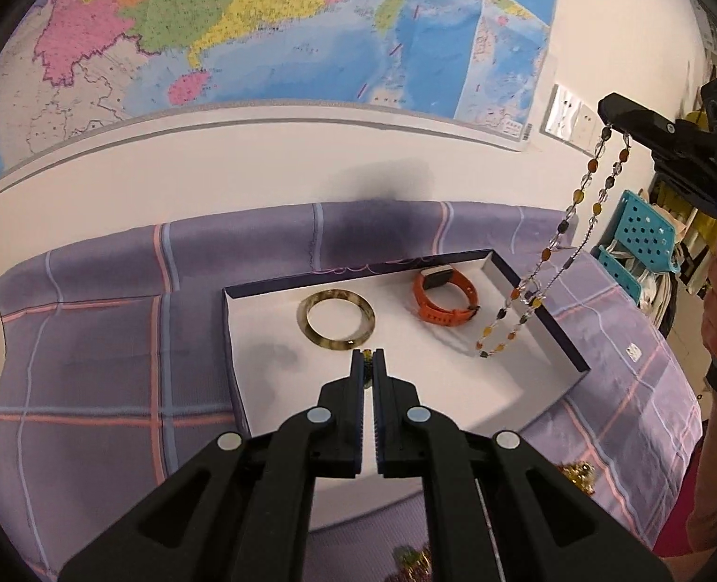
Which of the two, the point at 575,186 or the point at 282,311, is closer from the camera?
the point at 282,311

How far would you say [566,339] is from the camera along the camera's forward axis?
0.238m

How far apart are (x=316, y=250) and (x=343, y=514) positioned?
25.5 centimetres

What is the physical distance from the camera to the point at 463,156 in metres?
0.322

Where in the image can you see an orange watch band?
(442, 297)

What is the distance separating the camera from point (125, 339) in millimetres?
186

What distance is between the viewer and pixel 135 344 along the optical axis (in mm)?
186

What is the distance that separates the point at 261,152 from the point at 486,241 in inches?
13.44

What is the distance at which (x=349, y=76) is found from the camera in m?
0.212

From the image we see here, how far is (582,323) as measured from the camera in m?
0.297

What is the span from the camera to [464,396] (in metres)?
0.212

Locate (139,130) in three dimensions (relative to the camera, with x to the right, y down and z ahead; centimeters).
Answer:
(-19.6, -14.1, 17.0)

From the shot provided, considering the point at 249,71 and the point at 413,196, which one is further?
the point at 413,196

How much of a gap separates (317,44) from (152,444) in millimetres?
337

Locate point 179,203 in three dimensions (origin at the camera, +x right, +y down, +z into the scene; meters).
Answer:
(-0.179, -0.086, 0.238)

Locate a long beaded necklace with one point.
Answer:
(541, 259)

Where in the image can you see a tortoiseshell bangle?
[336, 319]

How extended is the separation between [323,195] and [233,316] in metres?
0.159

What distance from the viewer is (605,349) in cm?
27.3

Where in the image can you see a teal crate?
(642, 231)

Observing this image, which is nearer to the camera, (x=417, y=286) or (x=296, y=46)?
(x=296, y=46)
